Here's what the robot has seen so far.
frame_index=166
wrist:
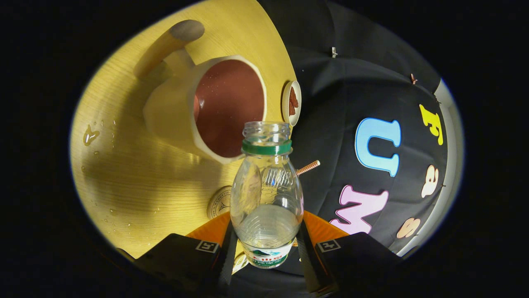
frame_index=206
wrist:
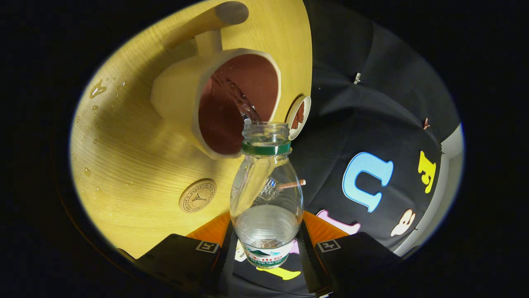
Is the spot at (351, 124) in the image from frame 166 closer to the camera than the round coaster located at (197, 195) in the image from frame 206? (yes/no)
No
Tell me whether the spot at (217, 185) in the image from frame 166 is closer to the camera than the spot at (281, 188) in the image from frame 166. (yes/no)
No
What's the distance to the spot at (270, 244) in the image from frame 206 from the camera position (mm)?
88 mm
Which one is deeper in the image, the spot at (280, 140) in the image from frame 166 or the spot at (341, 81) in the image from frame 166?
The spot at (341, 81) in the image from frame 166
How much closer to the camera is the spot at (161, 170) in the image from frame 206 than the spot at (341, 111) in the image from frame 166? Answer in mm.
453 mm
